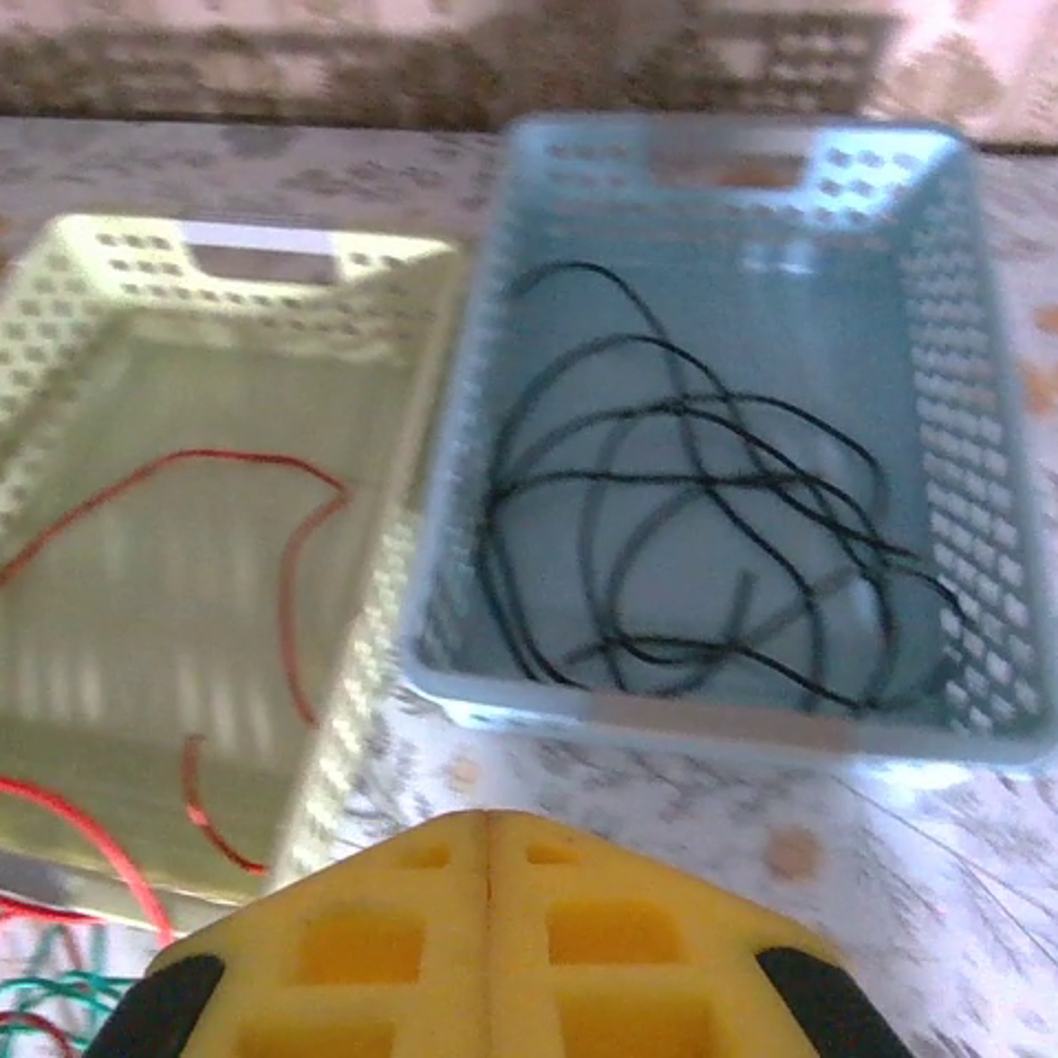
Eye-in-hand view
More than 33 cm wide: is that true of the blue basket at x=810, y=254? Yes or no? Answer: No.
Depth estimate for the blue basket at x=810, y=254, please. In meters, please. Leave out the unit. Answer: 0.441
